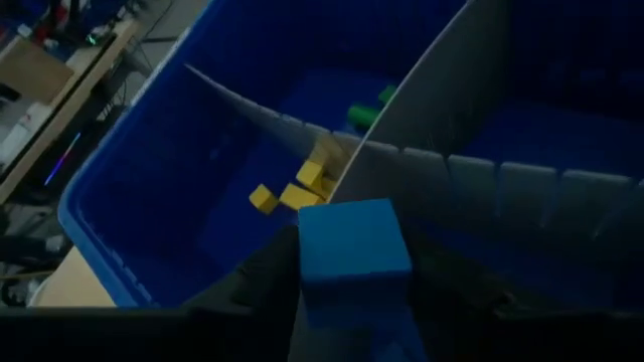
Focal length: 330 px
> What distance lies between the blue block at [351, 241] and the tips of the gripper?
15 mm.
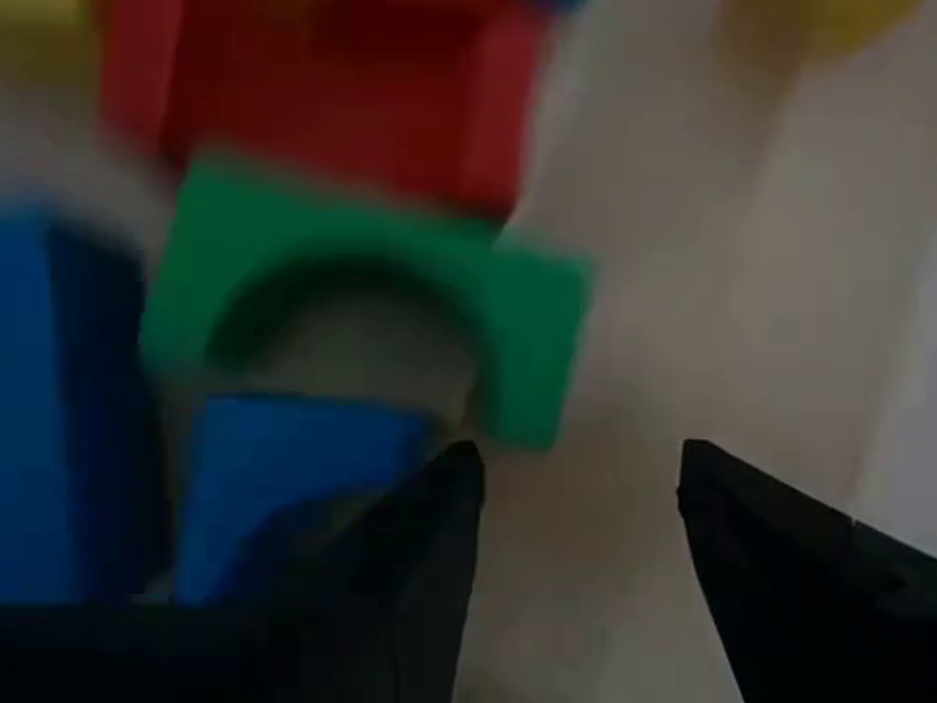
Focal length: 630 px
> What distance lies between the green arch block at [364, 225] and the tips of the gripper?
54 mm.
